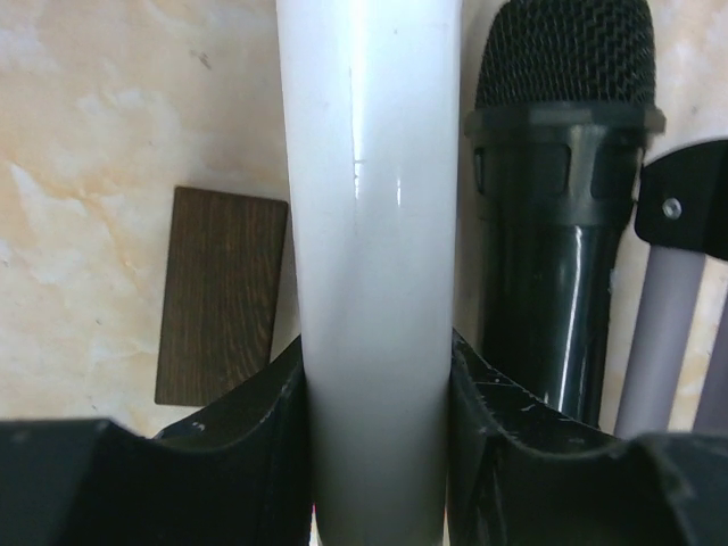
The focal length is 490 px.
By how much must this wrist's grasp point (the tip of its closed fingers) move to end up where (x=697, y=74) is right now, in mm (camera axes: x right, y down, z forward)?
(110, -88, 15)

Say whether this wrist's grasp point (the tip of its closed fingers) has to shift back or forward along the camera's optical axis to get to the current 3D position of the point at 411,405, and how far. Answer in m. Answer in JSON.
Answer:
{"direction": "back", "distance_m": 0.051}

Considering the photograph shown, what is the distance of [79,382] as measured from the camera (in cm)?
14.5

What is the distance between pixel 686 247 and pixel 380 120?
0.267 feet

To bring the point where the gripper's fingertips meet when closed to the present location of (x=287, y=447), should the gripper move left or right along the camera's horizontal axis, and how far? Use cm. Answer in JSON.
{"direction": "left", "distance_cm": 1.9}

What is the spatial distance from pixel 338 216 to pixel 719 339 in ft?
0.29

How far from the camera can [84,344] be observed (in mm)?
144

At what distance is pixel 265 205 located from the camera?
133 mm

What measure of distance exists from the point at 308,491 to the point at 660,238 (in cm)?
10.3

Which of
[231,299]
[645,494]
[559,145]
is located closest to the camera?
[645,494]

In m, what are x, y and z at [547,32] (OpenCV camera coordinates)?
(0.044, -0.058, 0.115)

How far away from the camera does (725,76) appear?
16.6 centimetres

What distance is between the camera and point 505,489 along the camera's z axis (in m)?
0.07

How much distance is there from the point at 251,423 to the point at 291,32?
0.212 ft

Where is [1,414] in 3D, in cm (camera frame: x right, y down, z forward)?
(-10.3, 4.0, 14.2)

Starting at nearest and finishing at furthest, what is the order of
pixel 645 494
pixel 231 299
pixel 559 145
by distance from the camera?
pixel 645 494, pixel 559 145, pixel 231 299

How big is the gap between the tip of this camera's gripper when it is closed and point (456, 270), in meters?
0.04

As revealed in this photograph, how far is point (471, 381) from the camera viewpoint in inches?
3.88

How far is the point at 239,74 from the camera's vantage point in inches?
5.54

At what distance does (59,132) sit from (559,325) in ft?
0.47

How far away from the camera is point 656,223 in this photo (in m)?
0.12

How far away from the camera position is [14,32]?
0.428 ft

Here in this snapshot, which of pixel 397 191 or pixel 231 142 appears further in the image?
pixel 231 142

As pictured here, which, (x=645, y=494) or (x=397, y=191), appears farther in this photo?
(x=397, y=191)

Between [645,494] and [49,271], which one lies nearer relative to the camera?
[645,494]

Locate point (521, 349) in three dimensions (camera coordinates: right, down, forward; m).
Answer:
(0.041, 0.020, 0.126)

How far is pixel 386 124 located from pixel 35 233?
0.361 ft
